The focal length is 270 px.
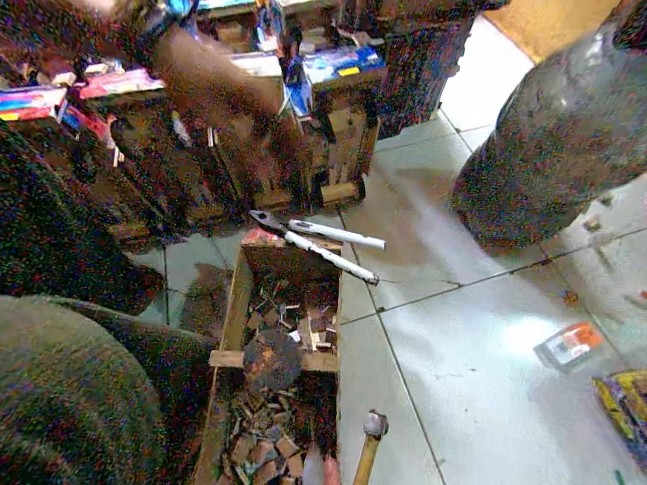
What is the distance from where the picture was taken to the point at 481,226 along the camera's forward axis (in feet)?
1.871

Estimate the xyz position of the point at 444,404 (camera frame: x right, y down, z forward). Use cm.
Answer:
(20.8, 27.9, 47.1)

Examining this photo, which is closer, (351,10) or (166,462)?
(166,462)

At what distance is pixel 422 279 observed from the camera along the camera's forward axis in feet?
1.853

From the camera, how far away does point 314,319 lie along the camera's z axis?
18.39 inches

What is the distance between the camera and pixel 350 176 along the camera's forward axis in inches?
21.19

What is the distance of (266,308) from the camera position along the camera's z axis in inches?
18.57

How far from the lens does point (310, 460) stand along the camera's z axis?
13.88 inches

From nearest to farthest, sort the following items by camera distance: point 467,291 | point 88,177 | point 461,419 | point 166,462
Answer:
1. point 166,462
2. point 88,177
3. point 461,419
4. point 467,291

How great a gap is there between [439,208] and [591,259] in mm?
326

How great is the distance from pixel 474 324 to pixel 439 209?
0.243 m

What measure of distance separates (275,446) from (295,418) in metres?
0.040

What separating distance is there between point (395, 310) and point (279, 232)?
283 mm

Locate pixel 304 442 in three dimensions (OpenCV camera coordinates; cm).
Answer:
(-2.6, 26.3, 36.1)

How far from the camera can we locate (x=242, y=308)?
18.44 inches

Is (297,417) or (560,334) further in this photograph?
(560,334)

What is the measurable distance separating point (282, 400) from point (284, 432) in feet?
0.123

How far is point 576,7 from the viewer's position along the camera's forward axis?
78.8cm

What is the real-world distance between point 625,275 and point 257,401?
0.737 meters

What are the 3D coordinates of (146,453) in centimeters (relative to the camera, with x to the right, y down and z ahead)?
(-21.2, 25.3, 32.9)

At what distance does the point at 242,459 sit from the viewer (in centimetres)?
35.4

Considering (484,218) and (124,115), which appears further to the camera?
(484,218)

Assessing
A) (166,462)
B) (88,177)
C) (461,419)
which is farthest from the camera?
(461,419)
